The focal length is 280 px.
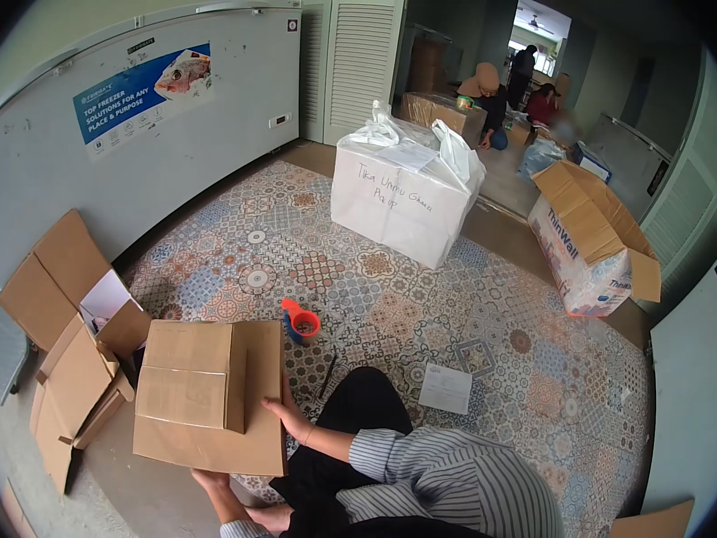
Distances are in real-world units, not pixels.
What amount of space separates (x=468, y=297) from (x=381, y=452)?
708 mm

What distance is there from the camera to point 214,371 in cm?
36.0

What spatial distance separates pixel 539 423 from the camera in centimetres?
64.5

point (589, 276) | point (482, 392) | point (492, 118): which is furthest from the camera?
point (492, 118)

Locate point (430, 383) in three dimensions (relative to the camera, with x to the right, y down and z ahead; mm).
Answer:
(207, 326, 724)

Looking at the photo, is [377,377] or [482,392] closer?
[377,377]

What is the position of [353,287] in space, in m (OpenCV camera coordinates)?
(-0.017, 0.063, 0.922)

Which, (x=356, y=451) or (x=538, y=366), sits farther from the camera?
(x=538, y=366)

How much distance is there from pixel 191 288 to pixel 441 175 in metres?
0.91

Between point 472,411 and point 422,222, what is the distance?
0.62 m

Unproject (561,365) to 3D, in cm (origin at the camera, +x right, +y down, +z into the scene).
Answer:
(77.2, 35.4, 78.5)

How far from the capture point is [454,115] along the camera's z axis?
4.554 feet

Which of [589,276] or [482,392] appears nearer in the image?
[482,392]

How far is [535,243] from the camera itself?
1.21 meters

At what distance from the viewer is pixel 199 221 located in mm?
1067

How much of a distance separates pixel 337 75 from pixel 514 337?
5.027ft

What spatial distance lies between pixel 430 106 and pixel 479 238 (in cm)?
92.9

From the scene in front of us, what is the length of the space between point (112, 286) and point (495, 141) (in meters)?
2.64

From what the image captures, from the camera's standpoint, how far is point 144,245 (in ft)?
3.00

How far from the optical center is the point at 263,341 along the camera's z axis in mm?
500

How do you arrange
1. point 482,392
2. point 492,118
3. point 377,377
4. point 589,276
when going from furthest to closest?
point 492,118 > point 589,276 > point 482,392 > point 377,377

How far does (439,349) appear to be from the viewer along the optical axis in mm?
801

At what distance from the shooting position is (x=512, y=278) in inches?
41.13
